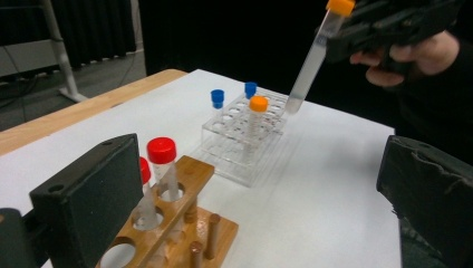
Operator: In a Cartesian frame with y pointing up over the image, would subtracting the y of the red cap near (162, 145) from the y of the blue cap near (250, 85) give a positive or negative number?
Robot: Positive.
Operator: Hooking the red cap near (162, 145) and towing it leftward across the picture would take it which way, away from the centre or toward the centre?
Robot: Away from the centre.
Operator: From which side of the photo should a sideways-moving cover start so that the blue cap near (250, 85) stays visible longer than the red cap near (162, 145), left or right?
Robot: Left.
Operator: After rotating the image 180 degrees, would the red cap near (162, 145) be shown lower than the blue cap near (250, 85)?
Robot: No.
